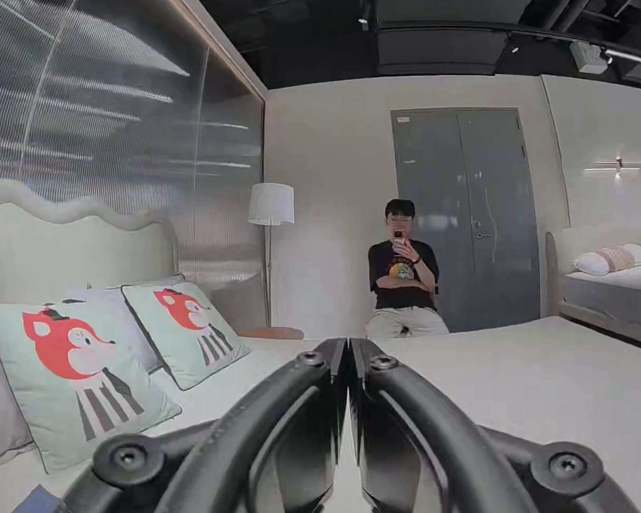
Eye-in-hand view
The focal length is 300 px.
Input: What is the distance between the camera and the surface at (592, 292)? No need to be exact.
Output: around 1.8 m
Input: Let me know the depth of the surface at (437, 38). No need to be exact.
Output: around 2.1 m
Input: From this vantage point, how far off is the surface at (182, 171)? No need to be exact.
Output: around 1.7 m
Input: How much more remote from the camera is the surface at (445, 137) than the surface at (408, 229)? No need to be exact.
Output: around 0.8 m
Input: What's the camera depth reading for the surface at (240, 209)? No need to be exact.
Output: around 2.5 m
Input: Please tell me the depth of the surface at (580, 112) as seen from the camera. No need to be exact.
Output: around 2.3 m
Input: How far do you reckon the surface at (592, 292) is from the surface at (408, 229)? No need to be exact.
Output: around 1.7 m
Input: Distance between the surface at (580, 112) and the surface at (437, 38) please
No need to be exact.
Output: around 2.0 m
